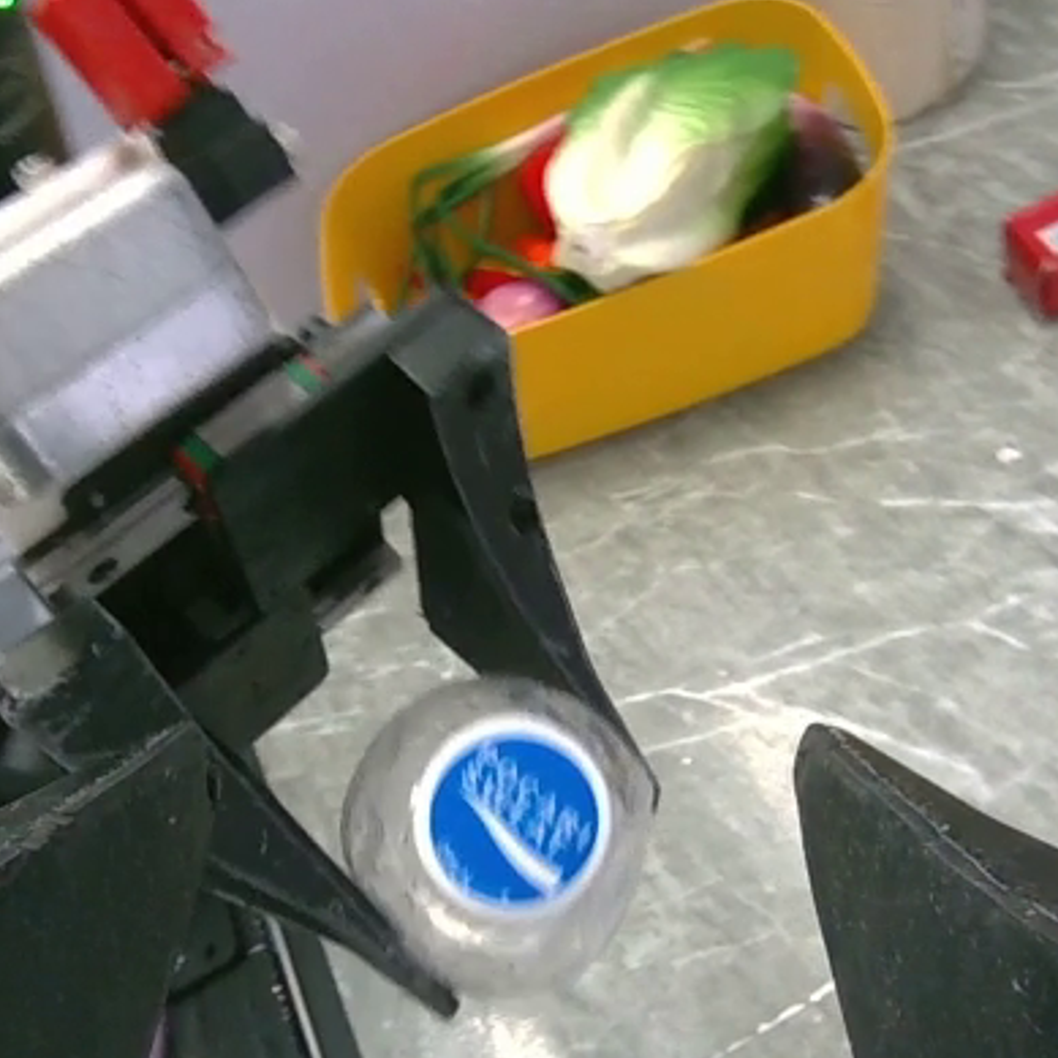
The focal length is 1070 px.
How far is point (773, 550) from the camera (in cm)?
57.2
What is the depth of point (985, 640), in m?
0.51
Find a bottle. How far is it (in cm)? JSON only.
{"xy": [501, 803], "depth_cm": 20.2}
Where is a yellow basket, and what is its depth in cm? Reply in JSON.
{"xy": [645, 352], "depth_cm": 57.2}
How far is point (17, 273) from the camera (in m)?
0.12
